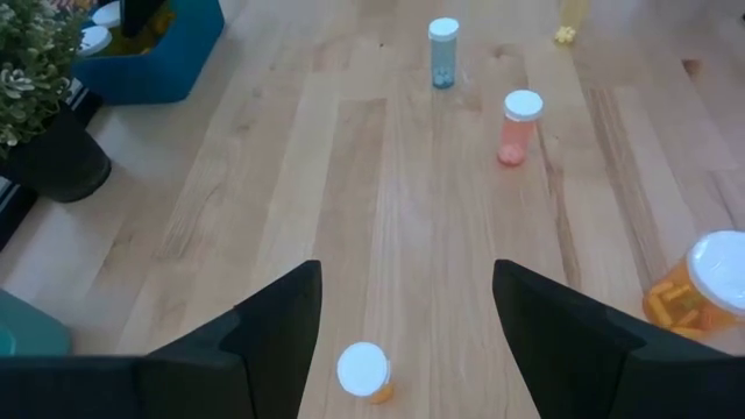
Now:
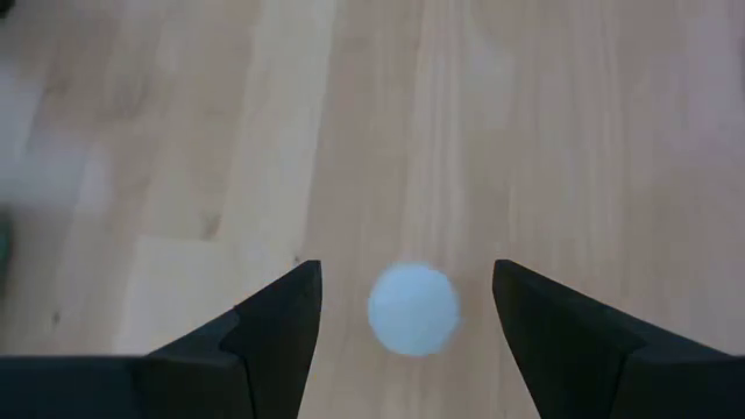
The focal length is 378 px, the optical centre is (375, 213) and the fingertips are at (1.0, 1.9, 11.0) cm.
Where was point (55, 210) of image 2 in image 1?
[109, 329]
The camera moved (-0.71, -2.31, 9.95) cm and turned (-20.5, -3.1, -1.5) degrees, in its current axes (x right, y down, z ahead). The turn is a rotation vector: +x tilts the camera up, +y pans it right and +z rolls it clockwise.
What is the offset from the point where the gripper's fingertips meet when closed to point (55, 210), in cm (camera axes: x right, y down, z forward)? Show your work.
Same point in image 1: (109, 329)
Lens distortion: small
Corrected for the turn = (109, 329) rotated by (20.5, 3.1, 1.5) degrees = (147, 183)
Disparity in x = 147 - 55 = 92 px
Pixels from centre = 147 - 375 = -228 px
Depth = (focal length * move right - pixels from centre * move ahead) / disparity = (378 * (-0.71) - (-228) * 9.95) / 92 = (-268.38 - (-2268.6)) / 92 = 2000.22 / 92 = 21.7 cm
Right of the camera: about -18.7 cm
Down from the camera: about -0.2 cm
Offset = (right, down, depth) - fingertips = (-18.7, -0.2, 21.7) - (1.0, 1.9, 11.0) = (-19.7, -2.1, 10.7) cm
Is that point where the fingertips would close? no
